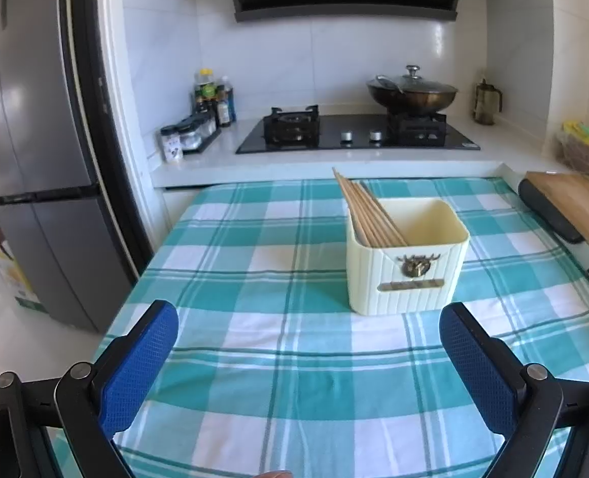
Question: Need depth of pixel (266, 458) from the camera.
[1] 763 mm [2] 1268 mm [3] 276 mm [4] 459 mm
Answer: 3

Question: Is the camera closer to pixel (482, 31) than to pixel (48, 175)?
[1] No [2] Yes
Answer: 1

Question: Is pixel (554, 259) more distant from the camera than 240 mm?
[1] Yes [2] No
Answer: 1

